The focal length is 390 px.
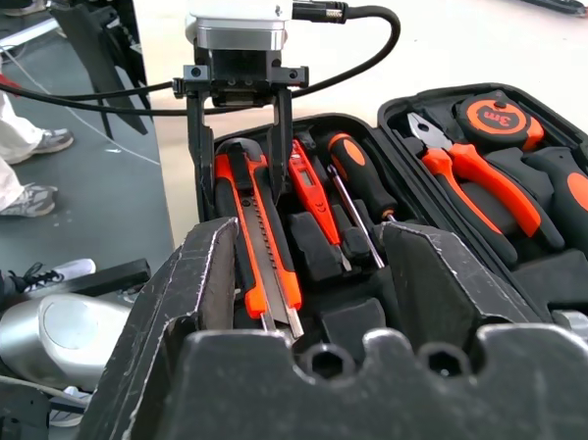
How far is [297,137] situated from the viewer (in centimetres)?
30.9

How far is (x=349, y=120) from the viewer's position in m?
0.316

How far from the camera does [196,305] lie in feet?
0.216

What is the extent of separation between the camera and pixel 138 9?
54.8 centimetres

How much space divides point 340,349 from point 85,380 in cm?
38.5

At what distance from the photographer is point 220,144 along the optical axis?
0.294 meters

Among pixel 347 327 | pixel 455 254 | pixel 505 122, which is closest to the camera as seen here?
pixel 455 254

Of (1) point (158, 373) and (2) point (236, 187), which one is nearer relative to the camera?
(1) point (158, 373)

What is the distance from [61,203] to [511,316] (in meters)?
1.521

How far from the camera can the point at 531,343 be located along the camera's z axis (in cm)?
6.2

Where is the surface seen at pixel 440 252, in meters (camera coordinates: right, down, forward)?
(0.029, 0.006, 0.078)

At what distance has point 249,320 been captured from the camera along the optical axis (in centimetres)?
20.8

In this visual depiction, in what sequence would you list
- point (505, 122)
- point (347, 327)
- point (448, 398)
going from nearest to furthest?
point (448, 398) < point (347, 327) < point (505, 122)

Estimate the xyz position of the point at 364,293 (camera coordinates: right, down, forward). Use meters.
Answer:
(0.042, 0.043, 0.232)

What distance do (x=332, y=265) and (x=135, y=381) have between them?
0.576 ft

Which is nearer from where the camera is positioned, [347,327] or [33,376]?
[347,327]

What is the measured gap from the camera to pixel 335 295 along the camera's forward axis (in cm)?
23.4

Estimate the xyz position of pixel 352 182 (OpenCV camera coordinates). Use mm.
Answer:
(42, -27, 281)

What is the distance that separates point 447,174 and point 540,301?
10.1cm

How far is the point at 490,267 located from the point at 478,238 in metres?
0.019

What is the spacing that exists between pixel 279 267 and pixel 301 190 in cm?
7.4

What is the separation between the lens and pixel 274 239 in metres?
0.227

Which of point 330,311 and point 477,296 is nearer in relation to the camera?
point 477,296
